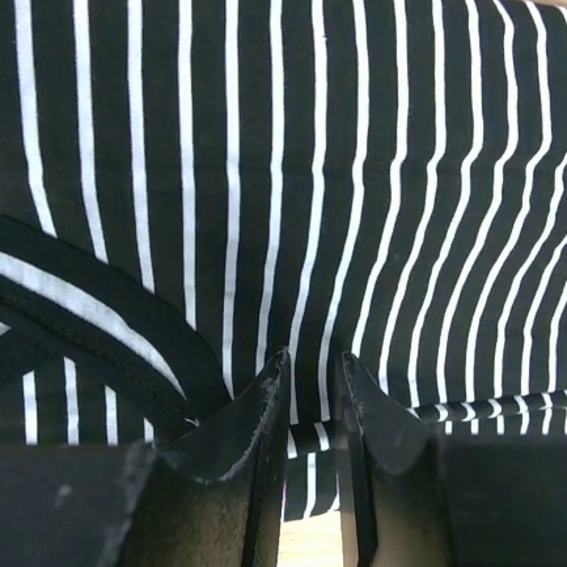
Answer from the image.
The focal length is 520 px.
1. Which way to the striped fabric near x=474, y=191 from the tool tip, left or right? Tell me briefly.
Going by the photo, right.
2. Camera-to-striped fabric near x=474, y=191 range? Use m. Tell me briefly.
Its depth is about 0.154 metres.
